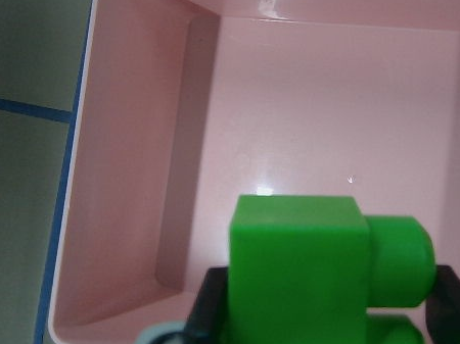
Which side of the green block @ <301, 249> would you tap to send it toward the middle of the picture, left or right? Format: JSON
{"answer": "right"}
Were the box @ <439, 92> exchanged with an item placed at the very middle of the picture, in which direction, right or left, would the box @ <439, 92> be carried? Format: JSON
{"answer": "left"}
If the wrist turned the camera toward the box @ <439, 92>, would it be turning left or right? Format: JSON
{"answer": "right"}
Which side of the image centre has room free of the green block @ <301, 249>, left or right? Format: JSON
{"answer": "left"}
